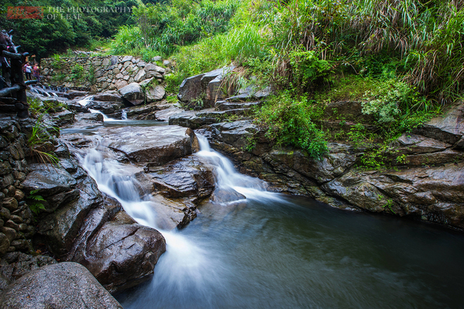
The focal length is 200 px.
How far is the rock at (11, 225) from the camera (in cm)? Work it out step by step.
Endpoints: (5, 222), (19, 229)
Real size ≈ 17.3 cm
Size in pixels = √((19 - 5)² + (229 - 222)²) = 16 px
Distance from the camera = focal length · real size / size in pixels = 200 · 17.3 / 16 = 216.2 cm
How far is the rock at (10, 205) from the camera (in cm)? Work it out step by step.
Endpoints: (2, 204), (18, 204)
Real size ≈ 18.3 cm
Size in pixels = 18 - 2 = 16 px
Distance from the camera = focal length · real size / size in pixels = 200 · 18.3 / 16 = 228.8 cm
